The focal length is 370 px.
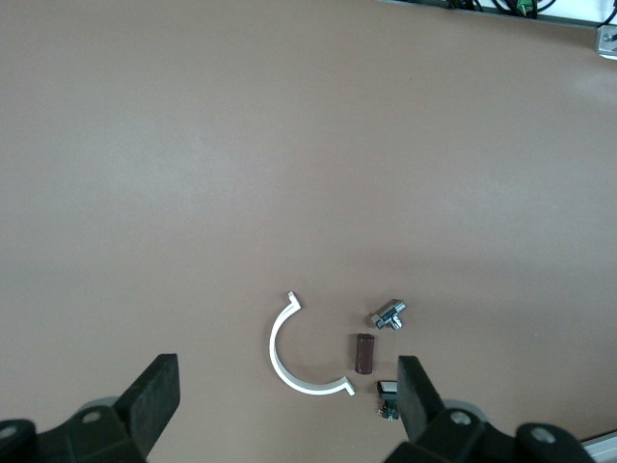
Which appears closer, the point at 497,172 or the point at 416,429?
the point at 416,429

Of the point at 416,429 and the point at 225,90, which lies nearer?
the point at 416,429

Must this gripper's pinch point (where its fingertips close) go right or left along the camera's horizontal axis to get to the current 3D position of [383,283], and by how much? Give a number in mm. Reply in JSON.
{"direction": "right", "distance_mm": 131}

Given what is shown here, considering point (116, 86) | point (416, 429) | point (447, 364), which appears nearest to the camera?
point (416, 429)

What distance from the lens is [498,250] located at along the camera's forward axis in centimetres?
63.4

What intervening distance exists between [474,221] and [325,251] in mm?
258

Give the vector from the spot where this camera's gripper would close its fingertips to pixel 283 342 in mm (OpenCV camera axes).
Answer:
(-36, 119, 469)

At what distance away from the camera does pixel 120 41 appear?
1.938 ft

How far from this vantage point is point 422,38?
0.61m

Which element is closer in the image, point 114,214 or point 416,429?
point 416,429

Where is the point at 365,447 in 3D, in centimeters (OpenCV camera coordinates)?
(9.5, 37.0, 65.0)

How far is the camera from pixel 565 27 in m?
0.61

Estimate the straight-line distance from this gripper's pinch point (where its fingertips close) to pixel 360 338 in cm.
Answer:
47.7

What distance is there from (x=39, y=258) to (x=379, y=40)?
0.66 m

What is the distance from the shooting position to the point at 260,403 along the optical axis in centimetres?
63.9

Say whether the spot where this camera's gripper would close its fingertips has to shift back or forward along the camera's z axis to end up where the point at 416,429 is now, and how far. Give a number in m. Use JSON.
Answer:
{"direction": "back", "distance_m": 0.043}

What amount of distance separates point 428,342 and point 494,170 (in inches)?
12.33

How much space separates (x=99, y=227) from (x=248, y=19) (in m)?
0.41

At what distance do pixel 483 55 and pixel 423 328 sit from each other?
0.47m

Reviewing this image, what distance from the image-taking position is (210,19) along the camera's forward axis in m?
0.59

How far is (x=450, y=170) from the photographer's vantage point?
0.62m

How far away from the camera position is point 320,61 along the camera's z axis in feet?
1.98

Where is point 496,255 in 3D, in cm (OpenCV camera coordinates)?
(31.5, 3.3, 63.5)

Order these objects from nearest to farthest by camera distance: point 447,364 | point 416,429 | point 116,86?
point 416,429 → point 116,86 → point 447,364

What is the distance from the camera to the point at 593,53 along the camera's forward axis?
0.62 metres

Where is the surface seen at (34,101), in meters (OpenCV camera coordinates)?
(-0.444, -0.214, 0.593)

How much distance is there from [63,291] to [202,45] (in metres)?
0.46
